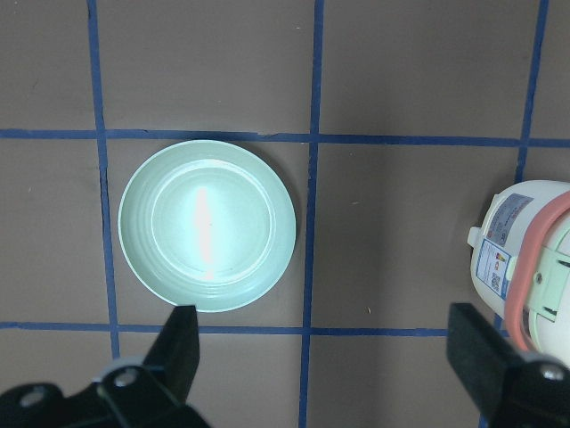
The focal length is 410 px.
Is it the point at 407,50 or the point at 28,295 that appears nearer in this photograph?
the point at 407,50

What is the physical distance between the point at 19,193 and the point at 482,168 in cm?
54.0

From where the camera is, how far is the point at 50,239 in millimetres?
486

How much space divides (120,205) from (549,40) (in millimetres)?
519

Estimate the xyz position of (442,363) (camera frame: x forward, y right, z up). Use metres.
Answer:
(0.513, 0.191, -0.187)

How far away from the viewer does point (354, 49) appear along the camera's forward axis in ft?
1.506

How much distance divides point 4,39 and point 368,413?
0.613 m

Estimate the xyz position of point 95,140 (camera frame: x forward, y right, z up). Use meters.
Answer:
(0.470, -0.220, 0.083)

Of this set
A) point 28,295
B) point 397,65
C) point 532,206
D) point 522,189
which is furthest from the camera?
point 28,295

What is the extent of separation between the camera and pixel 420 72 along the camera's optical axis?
46.4 cm

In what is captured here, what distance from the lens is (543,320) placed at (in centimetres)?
33.5

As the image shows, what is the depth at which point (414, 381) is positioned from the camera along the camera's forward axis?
516 millimetres

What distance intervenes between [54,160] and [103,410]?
44.6 centimetres

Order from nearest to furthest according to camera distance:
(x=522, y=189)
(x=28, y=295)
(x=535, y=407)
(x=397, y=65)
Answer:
(x=535, y=407), (x=522, y=189), (x=397, y=65), (x=28, y=295)

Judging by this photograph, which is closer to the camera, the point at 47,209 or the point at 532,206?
the point at 532,206

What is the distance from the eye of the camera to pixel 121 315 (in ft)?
1.640

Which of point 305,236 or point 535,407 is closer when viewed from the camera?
point 535,407

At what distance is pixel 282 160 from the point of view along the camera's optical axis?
18.71 inches

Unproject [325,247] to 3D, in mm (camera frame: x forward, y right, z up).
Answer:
(491, 44, -41)

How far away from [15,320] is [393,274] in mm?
462

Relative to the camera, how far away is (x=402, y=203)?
0.485 m

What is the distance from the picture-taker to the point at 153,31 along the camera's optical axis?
1.488 ft

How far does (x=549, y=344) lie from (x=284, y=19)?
405 mm
